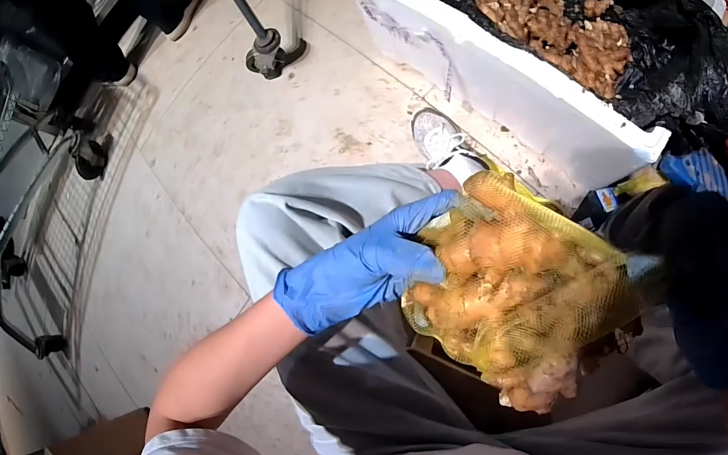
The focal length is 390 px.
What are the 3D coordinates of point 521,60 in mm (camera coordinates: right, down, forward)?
(214, -241, 480)

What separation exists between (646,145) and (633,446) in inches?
16.11

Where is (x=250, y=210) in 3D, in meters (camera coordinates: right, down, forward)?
(-0.146, -0.022, 0.481)

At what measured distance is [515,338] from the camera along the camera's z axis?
21.3 centimetres

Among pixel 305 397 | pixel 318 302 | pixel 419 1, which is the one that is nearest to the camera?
pixel 318 302

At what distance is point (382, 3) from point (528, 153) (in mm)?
424

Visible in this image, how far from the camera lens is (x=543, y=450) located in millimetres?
369

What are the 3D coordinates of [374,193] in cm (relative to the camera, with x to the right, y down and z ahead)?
(1.4, -4.9, 56.3)

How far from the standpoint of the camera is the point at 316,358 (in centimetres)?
43.3

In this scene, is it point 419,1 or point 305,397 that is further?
point 419,1

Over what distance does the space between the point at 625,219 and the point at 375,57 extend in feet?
2.597

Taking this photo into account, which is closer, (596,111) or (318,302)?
(318,302)

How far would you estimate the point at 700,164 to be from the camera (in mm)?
505

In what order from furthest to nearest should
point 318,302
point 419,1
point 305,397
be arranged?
point 419,1
point 305,397
point 318,302

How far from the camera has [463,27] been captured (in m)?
0.505

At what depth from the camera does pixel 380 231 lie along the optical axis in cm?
27.4

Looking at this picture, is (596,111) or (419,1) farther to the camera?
(419,1)

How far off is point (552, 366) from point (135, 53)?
1.471m

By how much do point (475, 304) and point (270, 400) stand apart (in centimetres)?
73.6

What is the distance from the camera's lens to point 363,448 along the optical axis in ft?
1.351

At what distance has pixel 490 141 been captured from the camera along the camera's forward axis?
76.1cm

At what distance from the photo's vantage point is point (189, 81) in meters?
0.969

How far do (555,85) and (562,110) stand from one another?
0.172 ft
